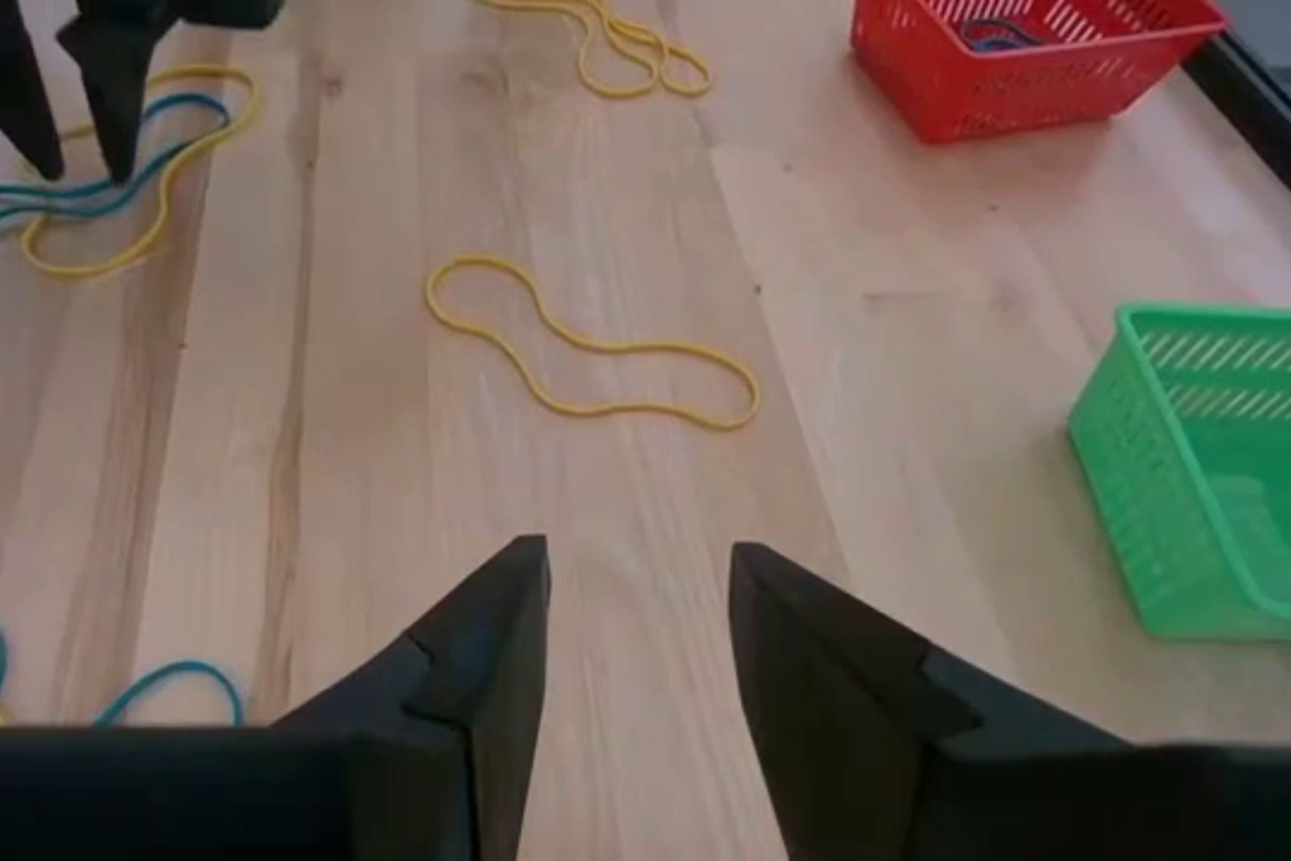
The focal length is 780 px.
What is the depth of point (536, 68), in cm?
41.0
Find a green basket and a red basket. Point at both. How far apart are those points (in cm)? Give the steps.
Green basket: pixel (1203, 414), depth ≈ 30.2 cm
Red basket: pixel (969, 94), depth ≈ 36.7 cm
Gap in the image plane ≈ 16.6 cm
Depth gap = 36.7 − 30.2 = 6.5 cm
Straight-line distance = √(gap in the image plane² + depth gap²) = √(16.6² + 6.5²) = 17.8 cm
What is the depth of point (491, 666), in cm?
6.7
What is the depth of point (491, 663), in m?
0.07
